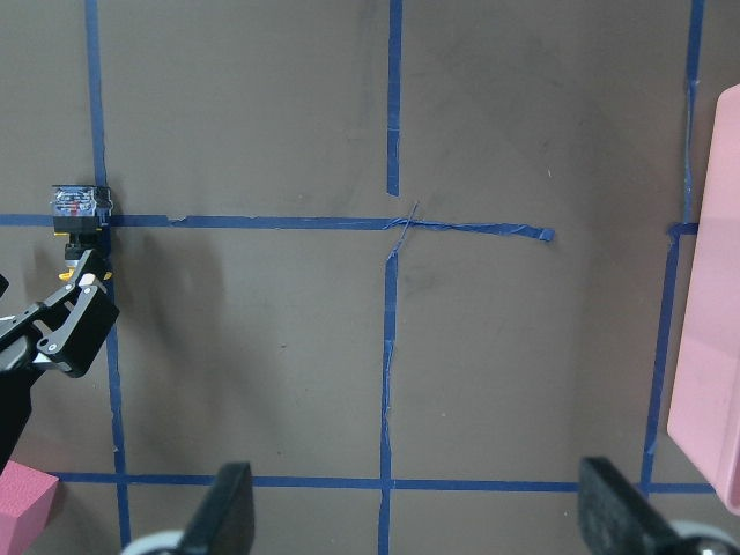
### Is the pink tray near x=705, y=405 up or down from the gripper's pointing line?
Down.

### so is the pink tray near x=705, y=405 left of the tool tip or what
No

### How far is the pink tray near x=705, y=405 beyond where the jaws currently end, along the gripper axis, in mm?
Approximately 250 millimeters.

